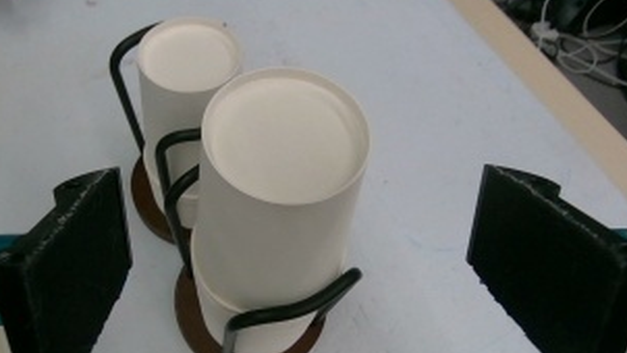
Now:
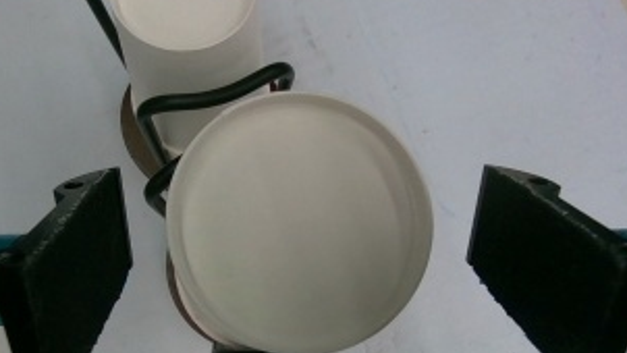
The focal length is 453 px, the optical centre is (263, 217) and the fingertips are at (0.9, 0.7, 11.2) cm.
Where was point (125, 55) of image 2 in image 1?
[142, 123]
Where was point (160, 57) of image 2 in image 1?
[175, 99]
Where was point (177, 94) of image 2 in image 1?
[186, 129]
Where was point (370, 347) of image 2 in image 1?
out of view
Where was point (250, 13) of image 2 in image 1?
[237, 68]
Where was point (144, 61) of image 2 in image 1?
[162, 105]
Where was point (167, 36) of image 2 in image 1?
[180, 83]
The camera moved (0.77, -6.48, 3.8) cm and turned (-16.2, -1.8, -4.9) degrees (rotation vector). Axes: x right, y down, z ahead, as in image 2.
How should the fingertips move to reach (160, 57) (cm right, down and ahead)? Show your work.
Same point in image 1: (175, 99)
Lens distortion: small
Without the rotation = (175, 99) rotated by (16.2, 1.8, 4.9) degrees = (197, -60)
Shift in y = -60 − 57 = -117 px
Pixels from centre = -60 − 217 = -277 px
Depth = (focal length × move down − pixels from centre × move ahead) ÷ shift = (453 × (-6.48) − (-277) × 3.8) ÷ (-117) = (-2935.44 − (-1052.6)) ÷ (-117) = -1882.84 ÷ (-117) = 16.1 cm
Right of the camera = (x − centre x) × depth ÷ focal length = (160 − 263) × 16.1 ÷ 453 = -3.7 cm
Down from the camera = (y − centre y) × depth ÷ focal length = (57 − 217) × 16.1 ÷ 453 = -5.7 cm
From the fingertips = (right, down, depth) − fingertips = (-3.7, -5.7, 16.1) − (0.9, 0.7, 11.2) = (-4.6, -6.4, 4.9) cm
Between the fingers? no
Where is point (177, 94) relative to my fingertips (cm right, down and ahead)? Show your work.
Same point in image 1: (186, 129)
Lens distortion: small
Without the rotation = (186, 129) rotated by (16.2, 1.8, 4.9) degrees = (208, -21)
Shift in y = -21 − 94 = -115 px
Pixels from centre = -21 − 217 = -238 px
Depth = (focal length × move down − pixels from centre × move ahead) ÷ shift = (453 × (-6.48) − (-238) × 3.8) ÷ (-115) = (-2935.44 − (-904.4)) ÷ (-115) = -2031.04 ÷ (-115) = 17.7 cm
Right of the camera = (x − centre x) × depth ÷ focal length = (177 − 263) × 17.7 ÷ 453 = -3.4 cm
Down from the camera = (y − centre y) × depth ÷ focal length = (94 − 217) × 17.7 ÷ 453 = -4.8 cm
From the fingertips = (right, down, depth) − fingertips = (-3.4, -4.8, 17.7) − (0.9, 0.7, 11.2) = (-4.3, -5.5, 6.5) cm
Between the fingers? no
